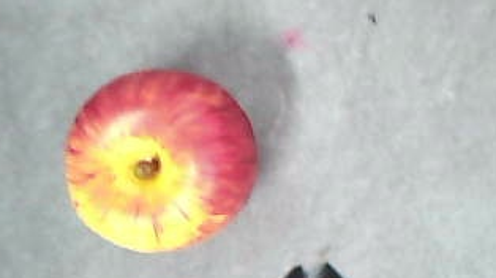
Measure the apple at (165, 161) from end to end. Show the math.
True span ~ 7.3 cm
Endpoints: (67, 161), (256, 161)
Span in the image = 256 - 67 = 189 px
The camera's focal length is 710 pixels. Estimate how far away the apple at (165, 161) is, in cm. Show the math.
Depth = focal length * true span / span in the image = 710 * 7.3 / 189 = 27.4 cm
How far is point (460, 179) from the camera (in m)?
0.299
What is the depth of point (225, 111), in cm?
27.7
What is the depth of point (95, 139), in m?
0.272
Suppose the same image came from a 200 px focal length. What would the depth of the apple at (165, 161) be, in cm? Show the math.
Depth = focal length * true span / span in the image = 200 * 7.3 / 189 = 7.7 cm
